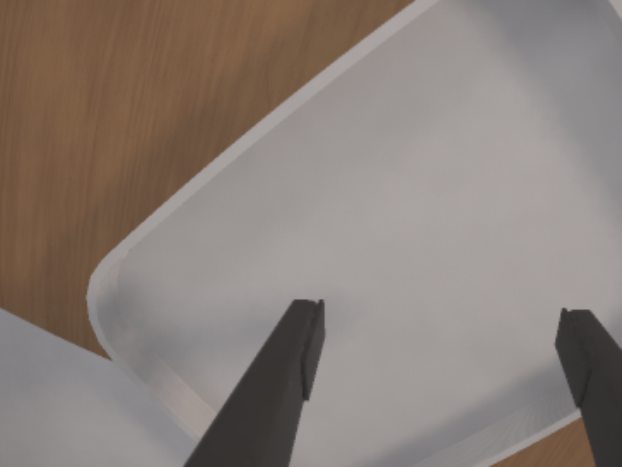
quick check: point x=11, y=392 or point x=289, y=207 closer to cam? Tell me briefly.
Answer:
Should be point x=289, y=207.
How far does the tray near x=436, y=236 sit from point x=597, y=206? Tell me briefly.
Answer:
I get 5.1 centimeters.
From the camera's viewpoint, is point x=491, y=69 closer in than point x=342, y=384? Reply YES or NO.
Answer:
YES
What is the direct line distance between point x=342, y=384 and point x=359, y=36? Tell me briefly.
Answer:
11.8 centimeters or so.
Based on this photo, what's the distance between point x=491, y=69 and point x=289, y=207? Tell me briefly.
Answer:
Just about 7.3 centimeters.
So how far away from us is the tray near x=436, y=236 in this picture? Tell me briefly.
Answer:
I'd estimate 16.7 centimeters.
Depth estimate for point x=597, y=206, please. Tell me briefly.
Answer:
Approximately 15.4 centimeters.
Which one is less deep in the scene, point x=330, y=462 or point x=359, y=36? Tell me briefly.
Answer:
Closer: point x=359, y=36
